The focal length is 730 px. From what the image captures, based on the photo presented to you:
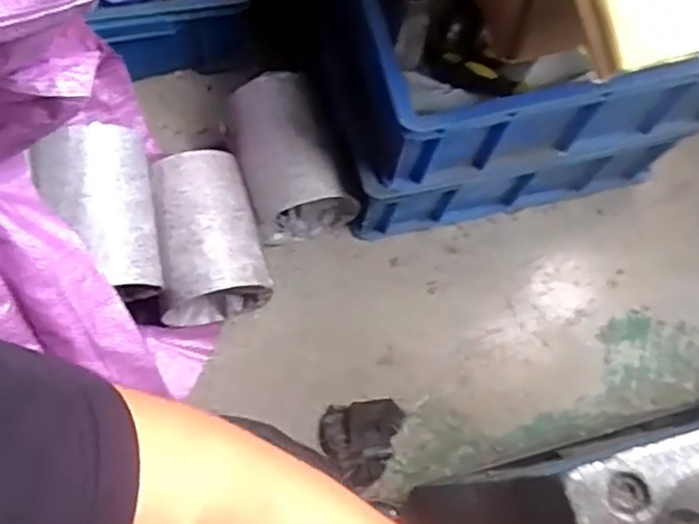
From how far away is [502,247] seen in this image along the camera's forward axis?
3.001 ft

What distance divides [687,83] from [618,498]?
45.5 cm

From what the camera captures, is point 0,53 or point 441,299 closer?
point 0,53

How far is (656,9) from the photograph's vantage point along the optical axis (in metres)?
0.480

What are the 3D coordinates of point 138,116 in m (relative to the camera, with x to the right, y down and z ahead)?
(-0.254, -0.176, 0.862)

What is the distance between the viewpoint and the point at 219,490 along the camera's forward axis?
0.713 feet

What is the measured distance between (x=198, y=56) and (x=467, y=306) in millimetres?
459

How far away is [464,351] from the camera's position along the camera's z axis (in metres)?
0.861

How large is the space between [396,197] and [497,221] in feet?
0.663

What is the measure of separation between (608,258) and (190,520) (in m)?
0.795

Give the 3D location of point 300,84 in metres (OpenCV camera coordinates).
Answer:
(-0.057, -0.202, 0.821)

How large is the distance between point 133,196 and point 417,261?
35.2cm

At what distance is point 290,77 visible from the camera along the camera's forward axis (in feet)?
2.703

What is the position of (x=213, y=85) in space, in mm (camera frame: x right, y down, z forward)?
(-182, -234, 953)

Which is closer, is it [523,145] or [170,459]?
[170,459]

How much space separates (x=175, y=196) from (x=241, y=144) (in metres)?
0.099

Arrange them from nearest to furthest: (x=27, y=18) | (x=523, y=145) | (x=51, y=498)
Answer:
(x=51, y=498) → (x=27, y=18) → (x=523, y=145)

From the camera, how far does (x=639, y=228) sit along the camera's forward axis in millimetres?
933

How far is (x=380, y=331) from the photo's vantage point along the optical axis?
2.813 ft

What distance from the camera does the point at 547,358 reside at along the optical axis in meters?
0.866

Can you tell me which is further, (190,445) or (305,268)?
(305,268)

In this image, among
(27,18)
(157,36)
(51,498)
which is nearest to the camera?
(51,498)

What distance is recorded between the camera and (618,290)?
90.2 cm
